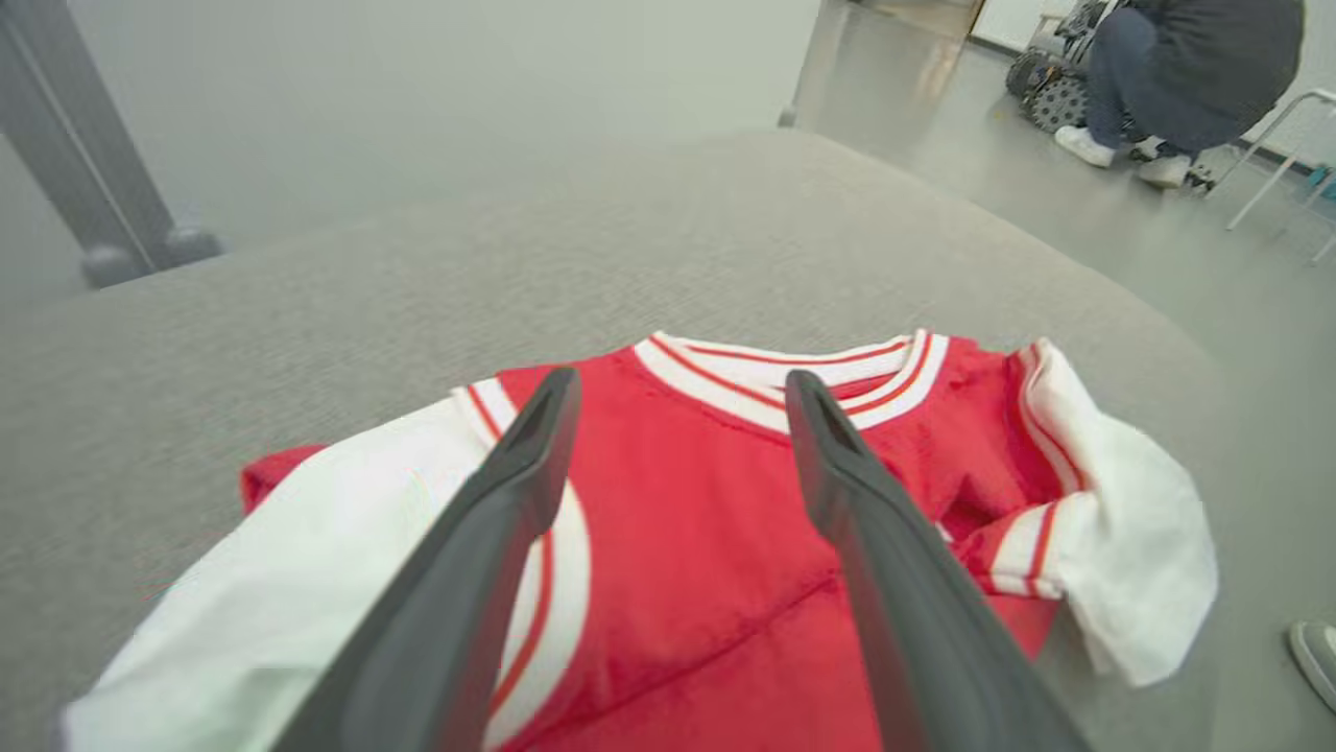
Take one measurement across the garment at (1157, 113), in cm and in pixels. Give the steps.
Physical span: about 55.8 cm
Endpoints: (1092, 51), (1198, 153)
Span in the image = sqrt((1198 - 1092)^2 + (153 - 51)^2) = 147 px
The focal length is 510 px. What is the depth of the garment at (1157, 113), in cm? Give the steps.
Depth = focal length * physical span / span in the image = 510 * 55.8 / 147 = 193.6 cm
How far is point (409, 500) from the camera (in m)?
0.150
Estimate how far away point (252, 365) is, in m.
0.211
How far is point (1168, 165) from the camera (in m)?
1.977
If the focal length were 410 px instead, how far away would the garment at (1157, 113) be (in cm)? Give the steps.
Depth = focal length * physical span / span in the image = 410 * 55.8 / 147 = 155.6 cm
